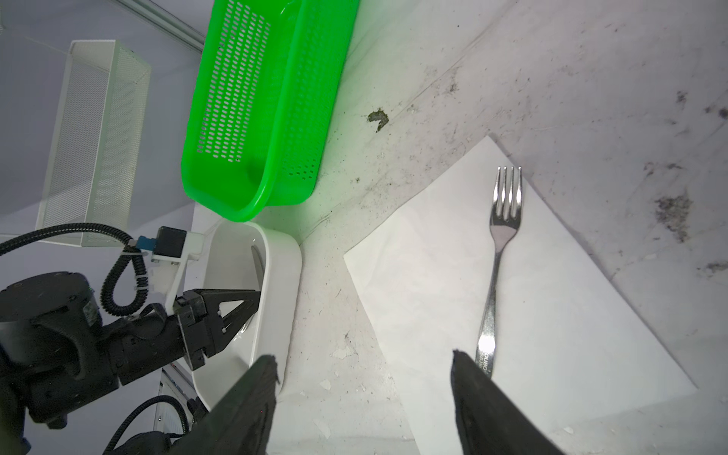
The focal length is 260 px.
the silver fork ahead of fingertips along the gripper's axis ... 133 mm.
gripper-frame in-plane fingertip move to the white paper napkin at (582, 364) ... 156 mm right, 75 mm down.
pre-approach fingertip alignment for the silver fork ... 126 mm right, 0 mm up.
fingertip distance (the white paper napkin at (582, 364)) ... 181 mm.
